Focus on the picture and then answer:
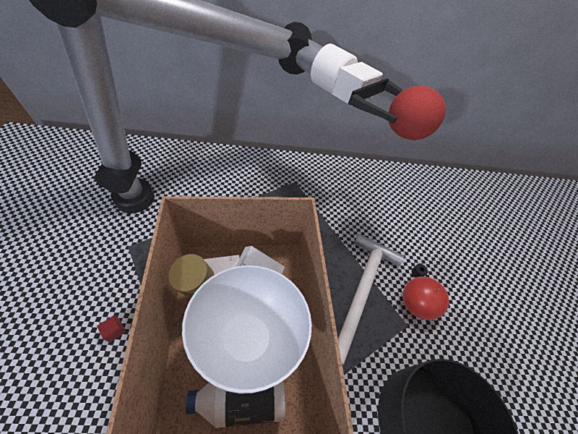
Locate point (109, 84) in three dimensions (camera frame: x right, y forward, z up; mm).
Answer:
(-269, 406, 198)

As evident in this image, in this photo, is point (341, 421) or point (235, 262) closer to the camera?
point (341, 421)

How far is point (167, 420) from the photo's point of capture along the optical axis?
41.9 centimetres

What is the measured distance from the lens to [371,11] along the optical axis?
0.592 metres

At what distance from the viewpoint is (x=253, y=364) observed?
1.252ft

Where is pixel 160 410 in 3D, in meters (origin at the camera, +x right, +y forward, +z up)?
(-0.202, 0.425, -0.303)

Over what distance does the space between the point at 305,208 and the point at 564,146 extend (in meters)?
0.959

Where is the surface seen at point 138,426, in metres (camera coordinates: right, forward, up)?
(-0.192, 0.345, -0.266)

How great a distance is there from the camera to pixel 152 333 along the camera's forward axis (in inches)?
15.59

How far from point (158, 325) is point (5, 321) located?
11.83 inches

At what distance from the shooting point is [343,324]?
1.752 ft

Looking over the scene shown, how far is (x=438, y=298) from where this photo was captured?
50.9 centimetres

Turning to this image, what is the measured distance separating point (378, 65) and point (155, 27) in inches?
20.81

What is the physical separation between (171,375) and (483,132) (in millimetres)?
1031

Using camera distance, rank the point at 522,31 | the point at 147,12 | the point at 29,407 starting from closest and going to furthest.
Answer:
the point at 147,12, the point at 29,407, the point at 522,31

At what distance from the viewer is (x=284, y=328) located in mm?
415

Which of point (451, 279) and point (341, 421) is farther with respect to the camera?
point (451, 279)

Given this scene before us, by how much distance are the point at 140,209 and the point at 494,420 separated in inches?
30.11

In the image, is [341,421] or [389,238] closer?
[341,421]

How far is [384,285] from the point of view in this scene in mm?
594

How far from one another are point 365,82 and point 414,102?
3.55 inches

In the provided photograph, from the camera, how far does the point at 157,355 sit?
0.417 metres

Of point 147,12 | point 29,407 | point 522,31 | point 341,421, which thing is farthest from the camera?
point 522,31
